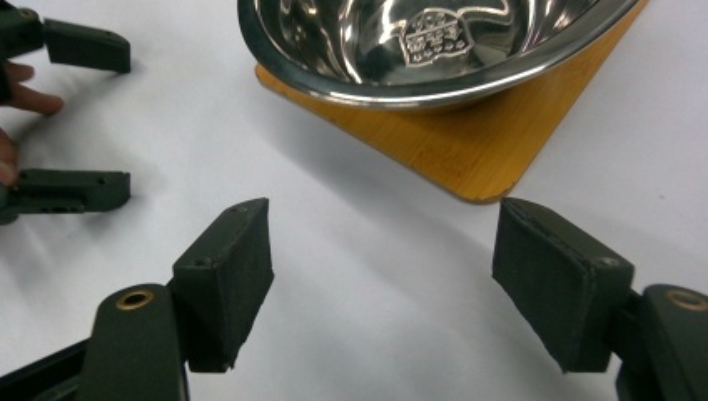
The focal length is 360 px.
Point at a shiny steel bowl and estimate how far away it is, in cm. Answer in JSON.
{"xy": [368, 54], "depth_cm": 16.4}
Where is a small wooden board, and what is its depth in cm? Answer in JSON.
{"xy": [470, 146], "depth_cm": 13.7}
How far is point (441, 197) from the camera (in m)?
0.14
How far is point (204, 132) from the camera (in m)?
0.18
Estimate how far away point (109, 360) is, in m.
0.05
